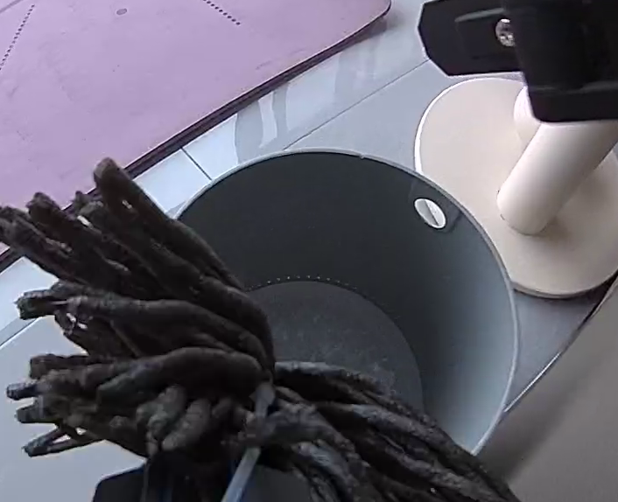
Operator: Give a pixel on a grey round bin, and its distance along the optical axis in inches. It may not be in the frame, in which case answer "None".
Robot: (462, 257), 14.0 inches
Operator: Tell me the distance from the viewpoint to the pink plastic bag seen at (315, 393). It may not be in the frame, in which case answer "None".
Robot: None
Operator: The surface at (187, 338) and the surface at (281, 73): which is further from the camera?
Robot: The surface at (281, 73)
